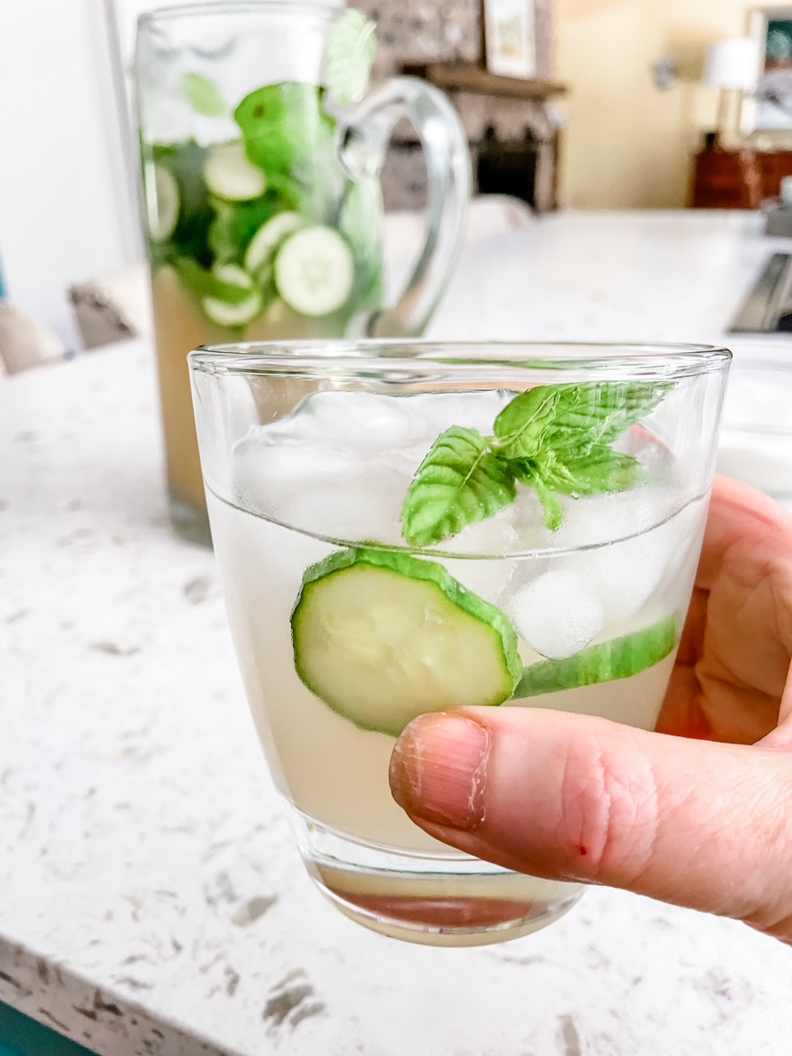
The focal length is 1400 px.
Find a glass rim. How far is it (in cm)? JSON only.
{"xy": [457, 359], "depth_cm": 22.9}
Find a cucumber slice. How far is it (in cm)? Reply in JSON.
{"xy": [399, 640], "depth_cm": 22.2}
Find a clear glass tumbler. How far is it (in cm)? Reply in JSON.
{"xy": [447, 573], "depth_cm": 21.8}
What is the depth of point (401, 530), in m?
0.22
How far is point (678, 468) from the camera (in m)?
0.24
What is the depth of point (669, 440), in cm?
23.7
